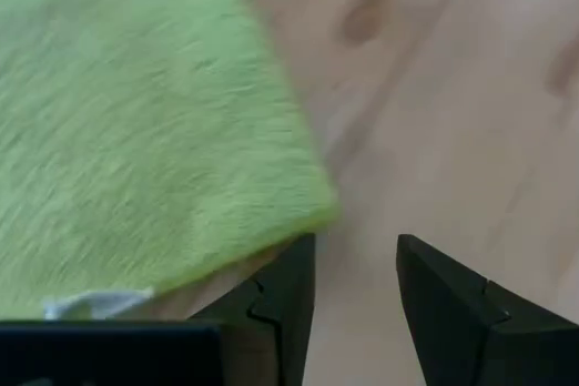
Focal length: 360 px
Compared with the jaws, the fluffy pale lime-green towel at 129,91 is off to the left.
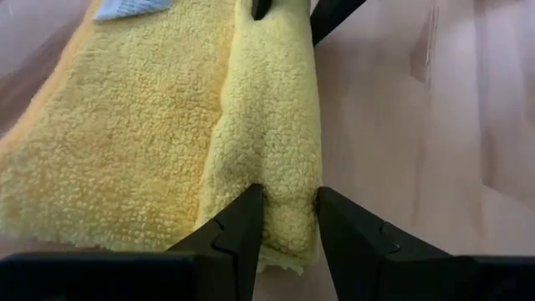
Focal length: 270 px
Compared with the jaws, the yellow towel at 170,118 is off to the left.
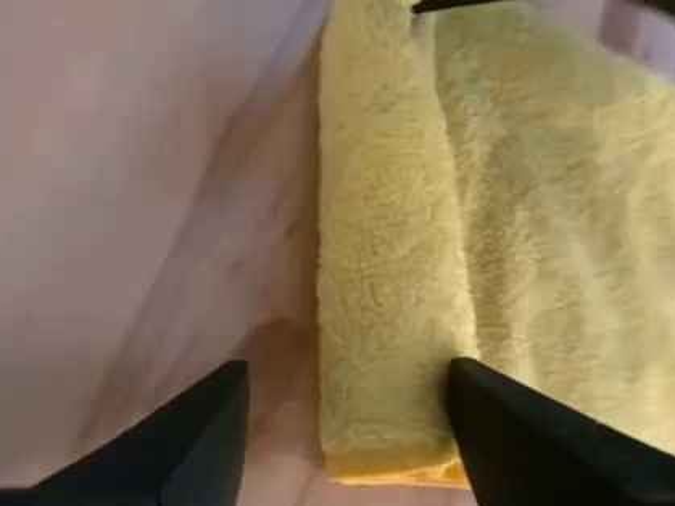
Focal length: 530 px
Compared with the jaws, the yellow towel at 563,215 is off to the right.
